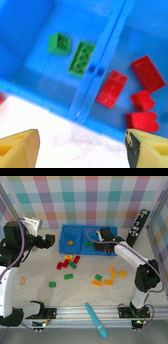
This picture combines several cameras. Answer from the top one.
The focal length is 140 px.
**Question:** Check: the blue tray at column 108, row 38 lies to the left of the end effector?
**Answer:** no

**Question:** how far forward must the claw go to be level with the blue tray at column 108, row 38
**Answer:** Around 4.1in forward.

